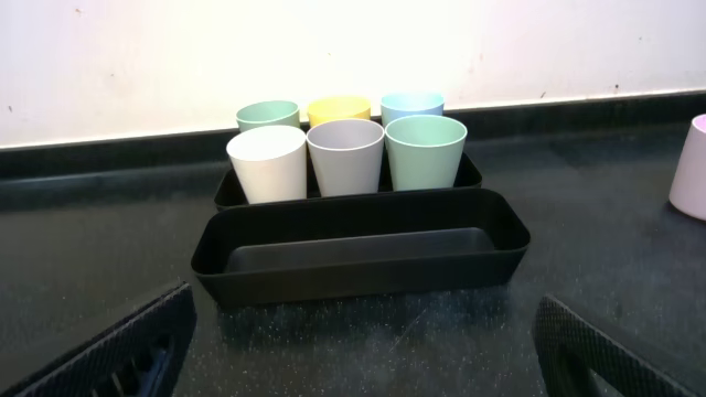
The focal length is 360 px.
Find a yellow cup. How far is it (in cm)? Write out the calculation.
Pixel: (334, 108)
Edges: (307, 113), (370, 105)
Size in pixels = sqrt((370 - 307)^2 + (113 - 105)^2) = 64 px
Physical size ≈ 8.0 cm
Depth = focal length * physical size / size in pixels = 360 * 8.0 / 64 = 45.0 cm
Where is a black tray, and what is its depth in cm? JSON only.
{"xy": [425, 240], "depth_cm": 35.8}
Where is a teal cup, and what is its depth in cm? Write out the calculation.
Pixel: (430, 164)
Edges: (388, 154), (462, 149)
Size in pixels = sqrt((462 - 388)^2 + (154 - 149)^2) = 74 px
Physical size ≈ 7.4 cm
Depth = focal length * physical size / size in pixels = 360 * 7.4 / 74 = 36.0 cm
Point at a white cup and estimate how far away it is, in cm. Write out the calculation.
Pixel: (280, 141)
Edges: (233, 167), (305, 160)
Size in pixels = sqrt((305 - 233)^2 + (167 - 160)^2) = 72 px
Physical size ≈ 7.2 cm
Depth = focal length * physical size / size in pixels = 360 * 7.2 / 72 = 36.0 cm
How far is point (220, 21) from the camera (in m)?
0.47
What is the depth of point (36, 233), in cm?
41.7
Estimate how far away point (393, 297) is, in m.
0.30
